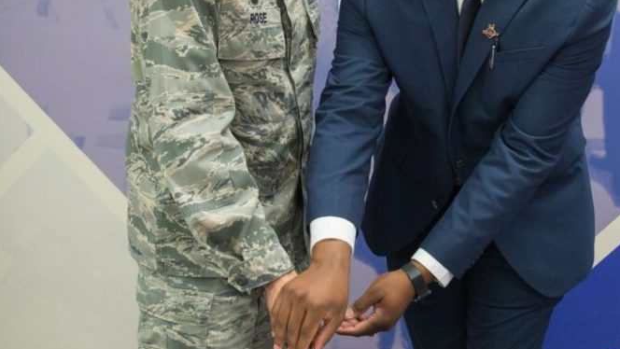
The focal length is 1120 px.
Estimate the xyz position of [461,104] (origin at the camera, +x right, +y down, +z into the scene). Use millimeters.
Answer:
(304, -141, 2224)

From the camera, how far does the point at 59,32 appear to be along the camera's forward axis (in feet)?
10.8

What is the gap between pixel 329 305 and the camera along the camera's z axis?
1.89 meters

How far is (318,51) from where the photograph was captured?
3.26 metres

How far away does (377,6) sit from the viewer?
7.30 feet

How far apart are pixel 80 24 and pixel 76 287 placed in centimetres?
79

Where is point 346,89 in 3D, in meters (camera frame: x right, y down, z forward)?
(0.07, -0.17, 2.23)

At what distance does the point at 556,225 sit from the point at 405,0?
56cm

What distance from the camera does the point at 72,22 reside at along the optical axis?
3.29 m

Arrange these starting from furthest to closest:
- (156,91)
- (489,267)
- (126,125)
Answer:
(126,125)
(489,267)
(156,91)

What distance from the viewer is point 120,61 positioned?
330 centimetres

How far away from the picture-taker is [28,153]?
11.1 ft

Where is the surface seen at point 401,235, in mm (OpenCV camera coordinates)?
(195, 130, 2390)

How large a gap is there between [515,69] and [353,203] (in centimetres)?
42

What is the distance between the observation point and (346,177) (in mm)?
2128

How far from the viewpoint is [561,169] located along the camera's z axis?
231 cm

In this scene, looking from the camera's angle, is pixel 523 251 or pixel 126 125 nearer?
pixel 523 251

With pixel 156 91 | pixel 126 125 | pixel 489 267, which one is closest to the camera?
pixel 156 91

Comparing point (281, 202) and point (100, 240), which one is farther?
point (100, 240)

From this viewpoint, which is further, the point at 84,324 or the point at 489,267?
the point at 84,324

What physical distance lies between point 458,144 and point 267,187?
1.32 feet

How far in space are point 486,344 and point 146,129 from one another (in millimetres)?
828

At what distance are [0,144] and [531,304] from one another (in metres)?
1.78
